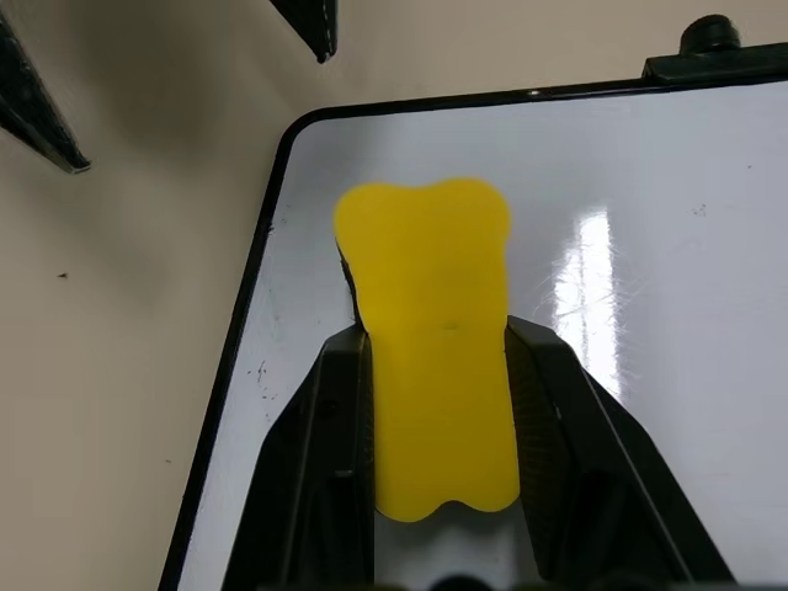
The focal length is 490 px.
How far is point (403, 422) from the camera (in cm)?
8.7
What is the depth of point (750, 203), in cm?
11.1
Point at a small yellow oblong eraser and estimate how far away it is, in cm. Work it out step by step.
Position in the image: (422, 249)
Opposite edges: (420, 188), (438, 505)
Size in the image = sqrt((438 - 420)**2 + (505 - 188)**2) = 318 px
Physical size ~ 6.1 cm
Distance from the camera = focal length * physical size / size in the image = 490 * 6.1 / 318 = 9.4 cm
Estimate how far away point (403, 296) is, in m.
0.095
